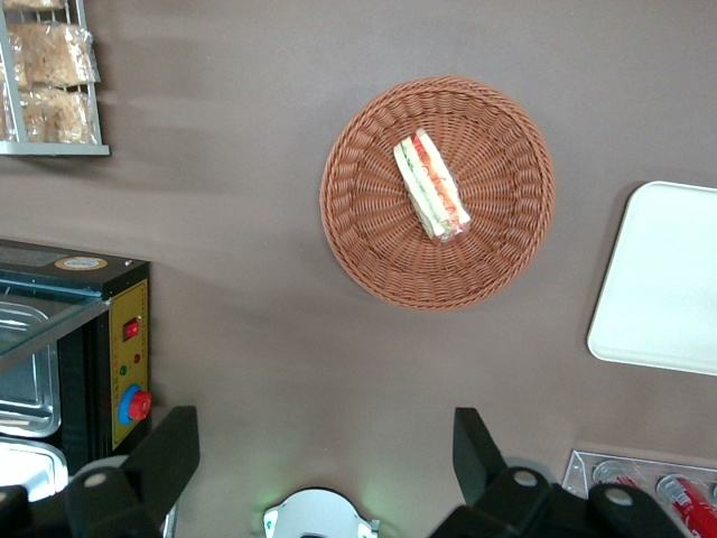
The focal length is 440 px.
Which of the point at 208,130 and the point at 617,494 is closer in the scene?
the point at 617,494

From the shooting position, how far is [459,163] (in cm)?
58.0

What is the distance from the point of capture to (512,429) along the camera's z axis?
693mm

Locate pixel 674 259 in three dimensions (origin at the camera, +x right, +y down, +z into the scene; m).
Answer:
(0.442, -0.022, 0.609)

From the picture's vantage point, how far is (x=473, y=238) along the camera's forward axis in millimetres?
605

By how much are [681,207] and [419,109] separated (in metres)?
0.39

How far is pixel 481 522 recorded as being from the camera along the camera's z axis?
0.272ft

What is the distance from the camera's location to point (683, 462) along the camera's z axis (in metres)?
0.70

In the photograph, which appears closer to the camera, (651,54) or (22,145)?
(22,145)

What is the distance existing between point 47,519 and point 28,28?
0.66 metres

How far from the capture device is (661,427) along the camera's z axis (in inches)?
26.82

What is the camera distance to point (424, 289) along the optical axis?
60.4cm

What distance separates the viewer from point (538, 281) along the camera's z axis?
629 millimetres

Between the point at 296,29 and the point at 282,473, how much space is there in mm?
679

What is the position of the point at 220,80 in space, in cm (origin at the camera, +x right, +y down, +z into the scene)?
(-18.9, -25.9, 57.6)

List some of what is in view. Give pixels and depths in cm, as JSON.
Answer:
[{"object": "sandwich", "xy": [430, 187], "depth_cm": 55.3}, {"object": "basket", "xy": [370, 241], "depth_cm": 60.8}]

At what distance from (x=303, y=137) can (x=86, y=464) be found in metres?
0.53

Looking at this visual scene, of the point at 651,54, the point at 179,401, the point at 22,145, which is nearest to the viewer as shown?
the point at 22,145
